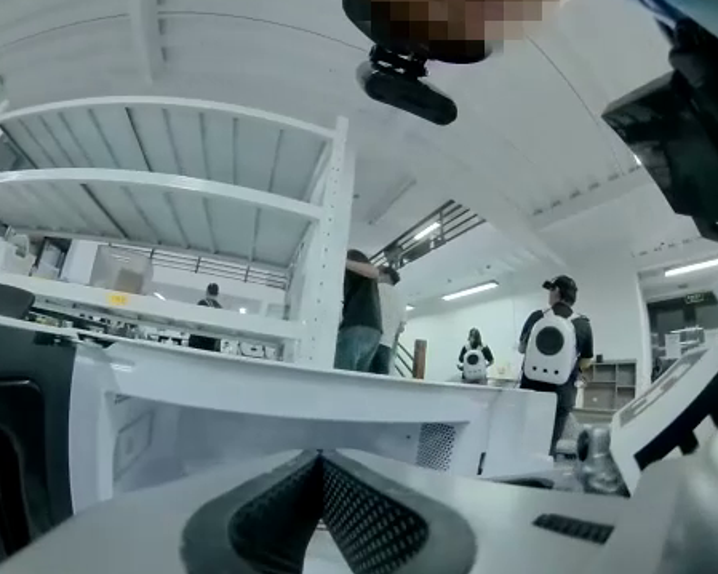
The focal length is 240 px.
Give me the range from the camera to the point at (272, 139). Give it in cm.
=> Maybe 97.7 centimeters.
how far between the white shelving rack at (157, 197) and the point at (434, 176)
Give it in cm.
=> ~201.2 centimeters
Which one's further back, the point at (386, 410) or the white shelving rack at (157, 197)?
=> Probably the white shelving rack at (157, 197).
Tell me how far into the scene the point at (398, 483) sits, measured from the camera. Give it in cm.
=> That's 6.6 centimeters.
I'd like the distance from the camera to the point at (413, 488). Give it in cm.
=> I'd estimate 6.3 centimeters.
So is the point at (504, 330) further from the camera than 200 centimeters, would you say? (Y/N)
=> Y
